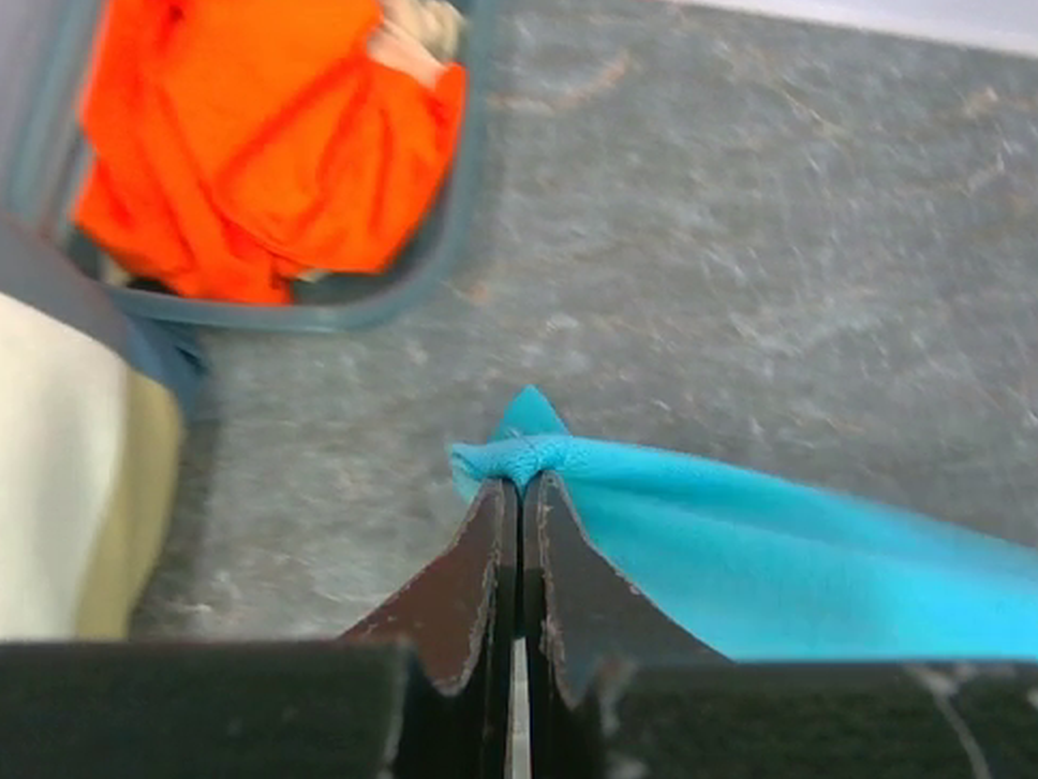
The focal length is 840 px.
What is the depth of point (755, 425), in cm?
51.5
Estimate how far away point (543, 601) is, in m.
0.09
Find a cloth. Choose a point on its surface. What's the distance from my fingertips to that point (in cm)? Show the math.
Where the fingertips would meet: pixel (524, 493), depth ~ 14.9 cm
Cloth: pixel (271, 153), depth ~ 47.9 cm
Ahead = object depth - fingertip depth = 47.9 - 14.9 = 33.0 cm
Right of the fingertips ~ -14.8 cm
Down from the fingertips ~ -15.3 cm
Straight-line distance = sqrt(ahead**2 + right**2 + down**2) = sqrt(33.0**2 + (-14.8)**2 + (-15.3)**2) = 39.3 cm
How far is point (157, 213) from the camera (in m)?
0.47
